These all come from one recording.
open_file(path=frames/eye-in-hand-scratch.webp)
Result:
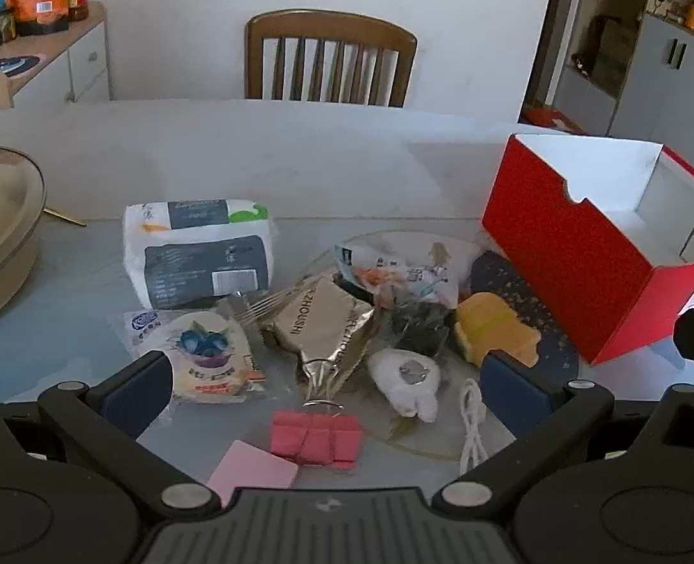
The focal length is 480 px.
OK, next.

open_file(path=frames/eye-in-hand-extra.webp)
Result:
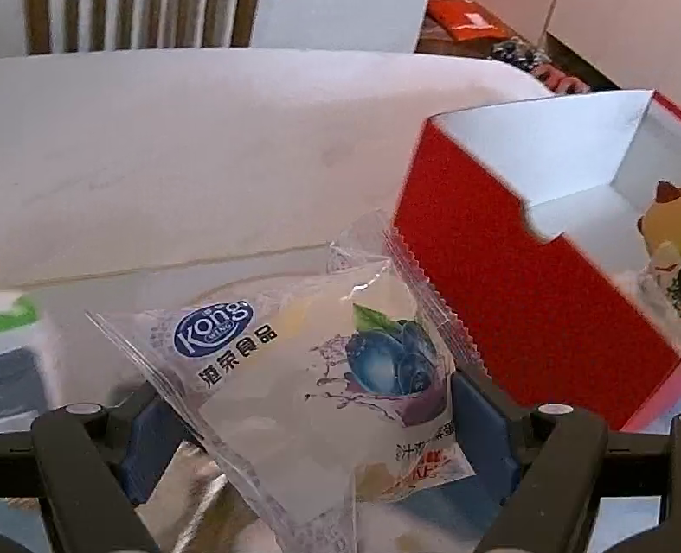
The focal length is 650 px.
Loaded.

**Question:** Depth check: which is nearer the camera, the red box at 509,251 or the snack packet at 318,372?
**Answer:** The snack packet

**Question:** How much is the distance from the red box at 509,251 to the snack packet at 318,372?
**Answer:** 24.8 cm

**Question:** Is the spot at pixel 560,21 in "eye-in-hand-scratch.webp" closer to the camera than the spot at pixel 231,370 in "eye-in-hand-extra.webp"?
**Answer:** No

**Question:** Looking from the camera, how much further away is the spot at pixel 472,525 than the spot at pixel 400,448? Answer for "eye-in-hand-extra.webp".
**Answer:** 18.5 cm

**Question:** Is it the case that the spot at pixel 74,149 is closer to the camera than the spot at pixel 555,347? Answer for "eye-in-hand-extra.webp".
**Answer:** No

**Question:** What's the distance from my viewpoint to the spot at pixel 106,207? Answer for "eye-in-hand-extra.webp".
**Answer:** 42.9 cm

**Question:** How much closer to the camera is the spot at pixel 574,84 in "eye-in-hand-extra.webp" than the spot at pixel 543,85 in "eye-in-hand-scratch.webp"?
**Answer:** 49.3 cm

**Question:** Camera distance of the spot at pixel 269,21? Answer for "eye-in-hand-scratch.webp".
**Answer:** 110.9 cm

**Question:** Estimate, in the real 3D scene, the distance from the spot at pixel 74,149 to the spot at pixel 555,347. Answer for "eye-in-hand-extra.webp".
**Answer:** 37.4 cm

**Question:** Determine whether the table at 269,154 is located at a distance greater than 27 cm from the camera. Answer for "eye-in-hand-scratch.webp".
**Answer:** Yes

